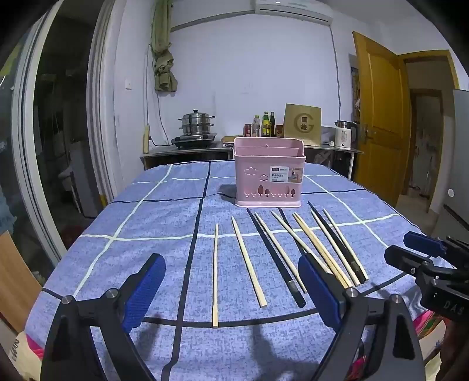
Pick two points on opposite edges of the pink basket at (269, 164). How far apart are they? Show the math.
Physical span ~ 13.9 cm
Edges: (235, 171), (303, 173)
Span in pixels = sqrt((303 - 235)**2 + (173 - 171)**2) = 68 px
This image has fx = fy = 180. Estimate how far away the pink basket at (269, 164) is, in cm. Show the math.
Depth = focal length * physical span / span in pixels = 180 * 13.9 / 68 = 36.8 cm
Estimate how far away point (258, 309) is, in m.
0.17
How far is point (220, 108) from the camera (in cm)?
155.5
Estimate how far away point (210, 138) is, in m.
1.29
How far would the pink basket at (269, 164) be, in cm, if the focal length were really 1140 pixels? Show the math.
Depth = focal length * physical span / span in pixels = 1140 * 13.9 / 68 = 233.0 cm
